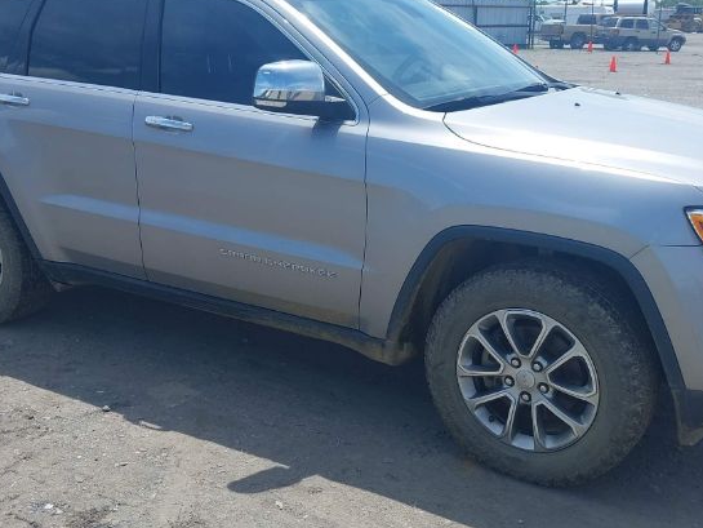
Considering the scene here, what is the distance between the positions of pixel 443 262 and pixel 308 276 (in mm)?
607

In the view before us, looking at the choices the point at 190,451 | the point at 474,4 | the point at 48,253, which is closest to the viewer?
the point at 190,451

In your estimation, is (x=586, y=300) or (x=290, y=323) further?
(x=290, y=323)

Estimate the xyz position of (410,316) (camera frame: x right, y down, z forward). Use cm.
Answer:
(25, 22, 390)

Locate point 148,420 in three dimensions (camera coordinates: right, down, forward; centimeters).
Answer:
(-92, 71, 428)

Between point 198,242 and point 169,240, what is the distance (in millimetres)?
185

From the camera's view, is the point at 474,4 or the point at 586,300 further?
the point at 474,4

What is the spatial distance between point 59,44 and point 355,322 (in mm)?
2290

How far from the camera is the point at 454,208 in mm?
3598

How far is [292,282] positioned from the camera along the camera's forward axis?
410cm

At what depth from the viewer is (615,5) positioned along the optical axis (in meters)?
62.6

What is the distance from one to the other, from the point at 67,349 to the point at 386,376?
176cm

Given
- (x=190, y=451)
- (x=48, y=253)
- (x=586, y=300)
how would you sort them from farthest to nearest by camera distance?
(x=48, y=253) > (x=190, y=451) > (x=586, y=300)

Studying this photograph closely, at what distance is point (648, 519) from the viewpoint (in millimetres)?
3486

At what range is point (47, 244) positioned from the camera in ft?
16.3

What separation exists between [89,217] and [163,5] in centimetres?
112

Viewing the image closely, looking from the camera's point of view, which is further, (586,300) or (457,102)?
(457,102)

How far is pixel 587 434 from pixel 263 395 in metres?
1.65

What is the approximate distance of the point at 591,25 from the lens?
4672 centimetres

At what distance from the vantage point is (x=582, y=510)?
11.6 feet

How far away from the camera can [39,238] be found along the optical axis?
4982 millimetres

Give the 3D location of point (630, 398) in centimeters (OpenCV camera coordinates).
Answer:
(100, 48, 338)

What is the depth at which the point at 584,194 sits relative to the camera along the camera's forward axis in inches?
132
